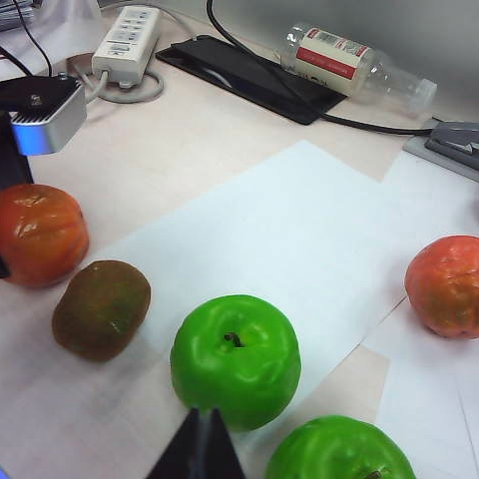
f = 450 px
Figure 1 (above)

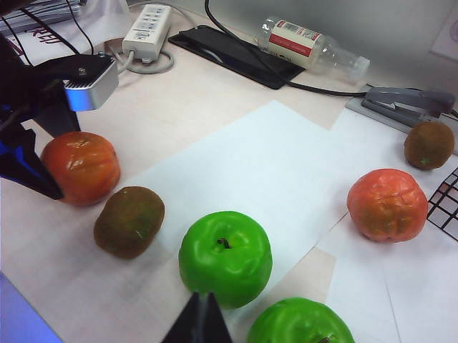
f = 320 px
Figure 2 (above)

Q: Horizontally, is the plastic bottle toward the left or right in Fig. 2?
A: right
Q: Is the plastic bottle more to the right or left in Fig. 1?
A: right
